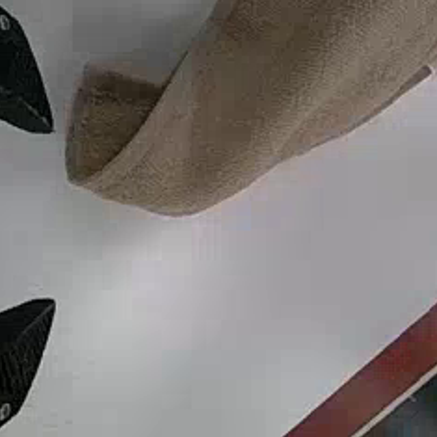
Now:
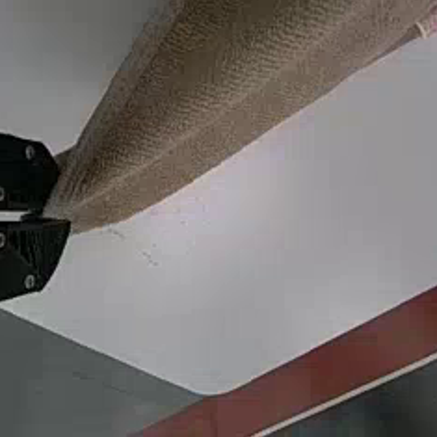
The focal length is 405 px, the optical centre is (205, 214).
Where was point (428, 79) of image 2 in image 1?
[295, 219]
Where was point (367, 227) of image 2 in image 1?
[278, 343]
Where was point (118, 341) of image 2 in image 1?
out of view
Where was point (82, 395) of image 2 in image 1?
out of view
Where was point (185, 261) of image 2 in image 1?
[108, 413]
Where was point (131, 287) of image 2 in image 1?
out of view
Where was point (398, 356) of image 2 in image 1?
[361, 412]
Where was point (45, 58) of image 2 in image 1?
out of view
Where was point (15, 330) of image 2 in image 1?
out of view
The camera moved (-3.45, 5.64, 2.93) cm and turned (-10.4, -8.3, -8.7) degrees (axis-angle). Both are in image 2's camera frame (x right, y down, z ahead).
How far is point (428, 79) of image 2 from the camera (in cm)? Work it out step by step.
Match in image 1: (295, 219)
Lens distortion: small
With the camera's turn undone = (295, 219) rotated by (10.4, 8.3, 8.7) degrees = (364, 163)
Disparity in y = 163 - 79 = 84 px
Pixels from centre = 163 - 214 = -51 px
Depth = (focal length * move down - pixels from centre * move ahead) / disparity = (405 * 5.64 - (-51) * 2.93) / 84 = (2284.2 - (-149.43)) / 84 = 2433.63 / 84 = 29.0 cm
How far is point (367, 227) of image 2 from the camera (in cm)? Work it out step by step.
Match in image 1: (278, 343)
Lens distortion: small
With the camera's turn undone = (278, 343) rotated by (10.4, 8.3, 8.7) degrees = (321, 282)
Disparity in y = 282 - 227 = 55 px
Pixels from centre = 282 - 214 = 68 px
Depth = (focal length * move down - pixels from centre * move ahead) / disparity = (405 * 5.64 - 68 * 2.93) / 55 = (2284.2 - 199.24) / 55 = 2084.96 / 55 = 37.9 cm
